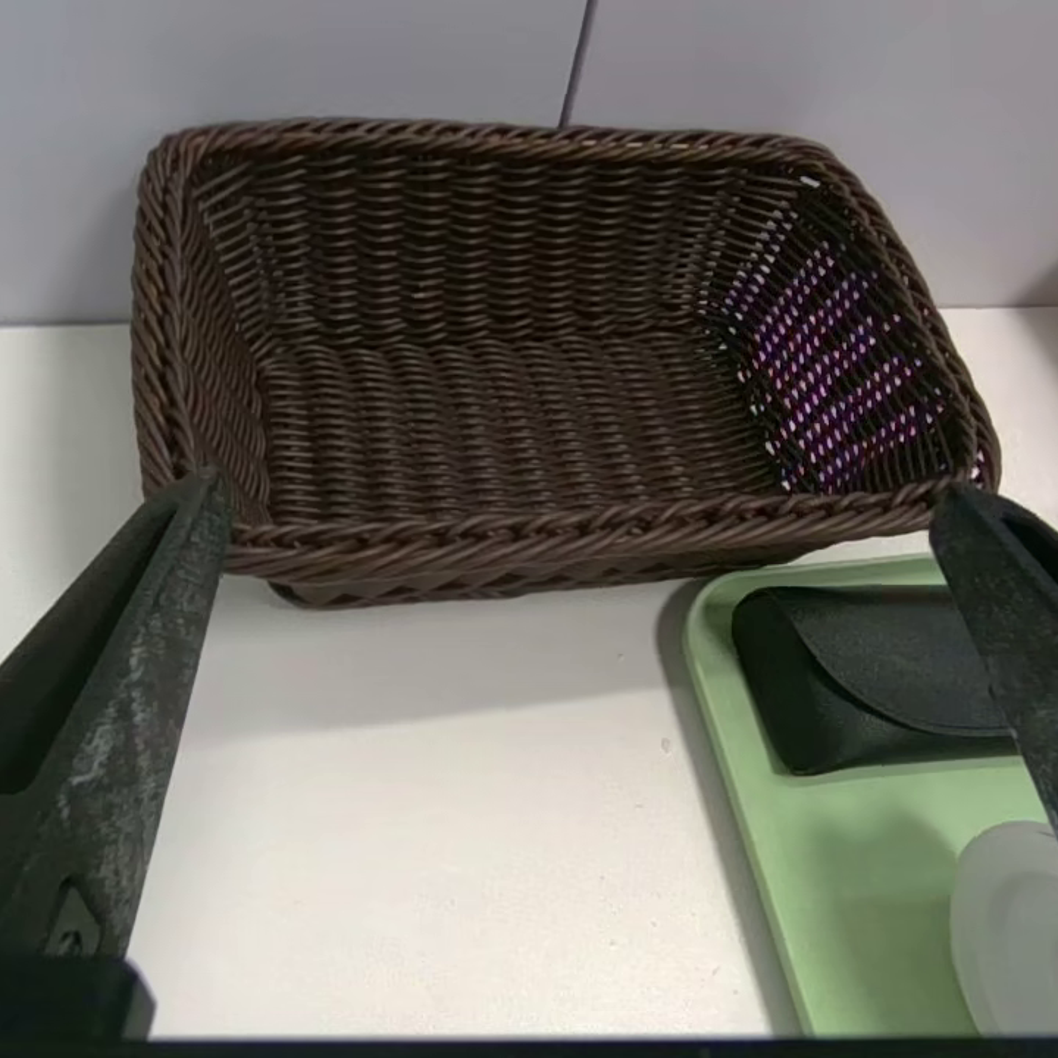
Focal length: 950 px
(1) Before I do anything, I need to know how wide the brown basket is. [millimeters] Tell me briefly.
Solution: About 187 millimetres, judging by the image.
(2) Okay, and how long is the brown basket in millimeters? Tell me briefly.
Solution: Somewhere around 301 millimetres.
